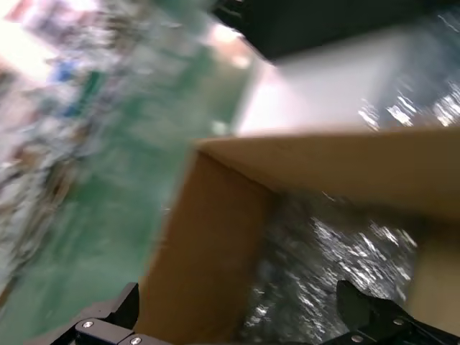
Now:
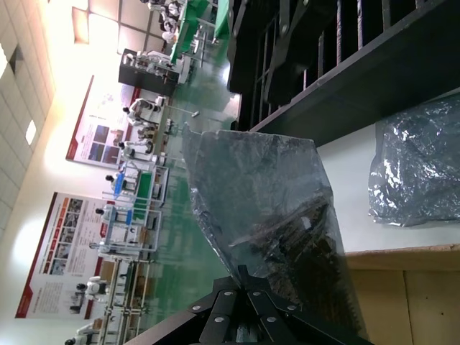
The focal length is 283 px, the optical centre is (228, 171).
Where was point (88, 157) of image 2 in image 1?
[40, 27]
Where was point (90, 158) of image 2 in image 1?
[42, 28]
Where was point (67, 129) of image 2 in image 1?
out of view
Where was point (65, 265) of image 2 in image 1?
out of view
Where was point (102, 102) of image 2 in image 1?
out of view
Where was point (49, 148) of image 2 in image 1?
out of view
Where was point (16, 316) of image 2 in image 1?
out of view
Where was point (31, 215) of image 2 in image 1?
out of view
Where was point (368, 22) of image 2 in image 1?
out of view
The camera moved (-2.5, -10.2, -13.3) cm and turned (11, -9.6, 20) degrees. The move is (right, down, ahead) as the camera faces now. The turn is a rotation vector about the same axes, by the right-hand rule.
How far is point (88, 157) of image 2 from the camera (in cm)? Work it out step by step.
In image 1: (40, 27)
Lens distortion: small
Corrected for the turn = (40, 27) rotated by (-11, 9.6, -20) degrees = (86, 152)
Shift in y = 152 - 157 = -5 px, too small to triangulate
Depth by eye ~ 634.4 cm
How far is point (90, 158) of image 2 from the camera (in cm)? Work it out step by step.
In image 1: (42, 28)
Lens distortion: small
Corrected for the turn = (42, 28) rotated by (-11, 9.6, -20) degrees = (88, 153)
Shift in y = 153 - 158 = -5 px, too small to triangulate
Depth by eye ~ 635.3 cm
